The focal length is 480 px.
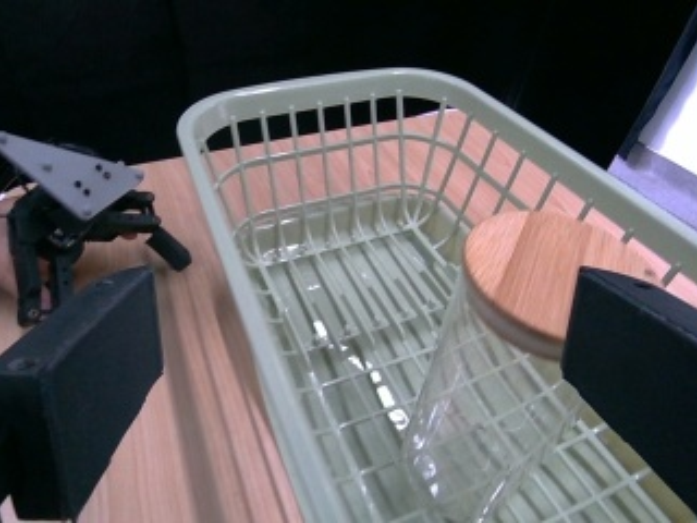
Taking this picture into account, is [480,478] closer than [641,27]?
Yes

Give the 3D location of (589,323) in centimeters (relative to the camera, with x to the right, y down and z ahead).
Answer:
(4.5, 1.2, 9.1)

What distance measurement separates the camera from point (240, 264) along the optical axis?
21.5 centimetres

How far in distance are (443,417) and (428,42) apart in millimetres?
1410

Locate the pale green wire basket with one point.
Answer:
(218,120)

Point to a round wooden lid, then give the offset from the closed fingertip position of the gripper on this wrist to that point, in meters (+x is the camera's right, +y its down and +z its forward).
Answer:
(523, 271), offset (0.059, -0.003, 0.055)

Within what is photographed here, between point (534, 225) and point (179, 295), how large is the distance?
0.306m

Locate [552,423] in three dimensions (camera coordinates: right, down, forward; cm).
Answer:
(7.3, 5.9, 17.5)

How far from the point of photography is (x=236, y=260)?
0.217m

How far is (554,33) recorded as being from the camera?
1.328 m

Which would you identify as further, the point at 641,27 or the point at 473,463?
the point at 641,27

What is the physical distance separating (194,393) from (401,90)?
0.948 feet

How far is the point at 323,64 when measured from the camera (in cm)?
132.6

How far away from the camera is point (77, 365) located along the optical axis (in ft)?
0.211

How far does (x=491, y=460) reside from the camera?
0.195 meters

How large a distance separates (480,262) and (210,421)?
23.1 centimetres

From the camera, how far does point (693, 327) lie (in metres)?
0.072

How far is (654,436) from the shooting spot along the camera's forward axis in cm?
7.7

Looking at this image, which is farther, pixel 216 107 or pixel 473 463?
pixel 216 107
